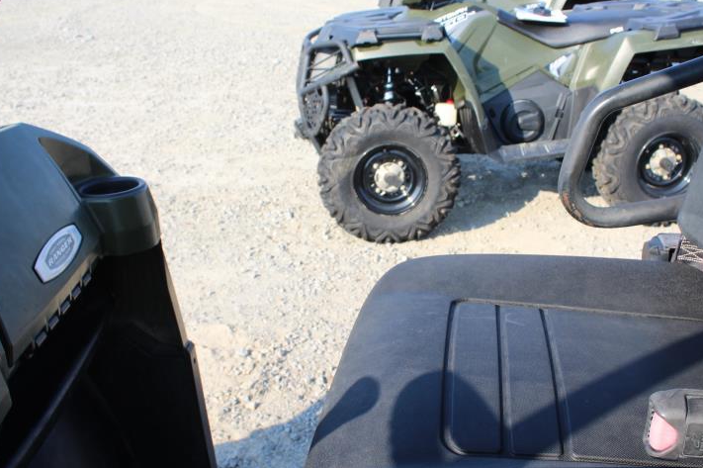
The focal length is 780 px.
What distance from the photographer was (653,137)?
405 cm

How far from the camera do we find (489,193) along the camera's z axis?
191 inches

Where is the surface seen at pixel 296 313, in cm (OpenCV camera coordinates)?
(-24, 34, 340)

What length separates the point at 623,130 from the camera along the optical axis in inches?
160

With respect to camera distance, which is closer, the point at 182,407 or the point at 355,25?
the point at 182,407

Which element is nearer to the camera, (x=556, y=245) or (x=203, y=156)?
(x=556, y=245)

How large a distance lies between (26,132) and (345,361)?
71cm

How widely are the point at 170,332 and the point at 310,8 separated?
12590 millimetres

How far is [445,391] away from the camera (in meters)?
1.33

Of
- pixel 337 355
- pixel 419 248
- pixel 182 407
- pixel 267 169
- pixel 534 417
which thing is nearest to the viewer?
pixel 534 417

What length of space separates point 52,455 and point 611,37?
12.6 ft

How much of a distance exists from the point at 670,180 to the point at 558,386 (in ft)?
10.8

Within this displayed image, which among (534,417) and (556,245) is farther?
(556,245)

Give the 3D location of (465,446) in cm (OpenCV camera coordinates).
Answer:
(18, 33, 120)

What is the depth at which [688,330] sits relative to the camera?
1.50 m

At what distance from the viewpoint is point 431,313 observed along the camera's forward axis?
1580mm

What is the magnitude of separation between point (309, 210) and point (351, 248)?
64 centimetres

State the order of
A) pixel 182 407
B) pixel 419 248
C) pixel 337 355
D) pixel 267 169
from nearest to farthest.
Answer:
pixel 182 407 → pixel 337 355 → pixel 419 248 → pixel 267 169

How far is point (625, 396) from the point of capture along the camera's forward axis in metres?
1.30

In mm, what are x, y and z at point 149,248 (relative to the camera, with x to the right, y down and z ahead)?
(-330, 24, 1289)

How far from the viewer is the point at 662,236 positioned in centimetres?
198

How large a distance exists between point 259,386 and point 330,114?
6.46ft

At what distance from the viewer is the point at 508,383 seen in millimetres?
1341
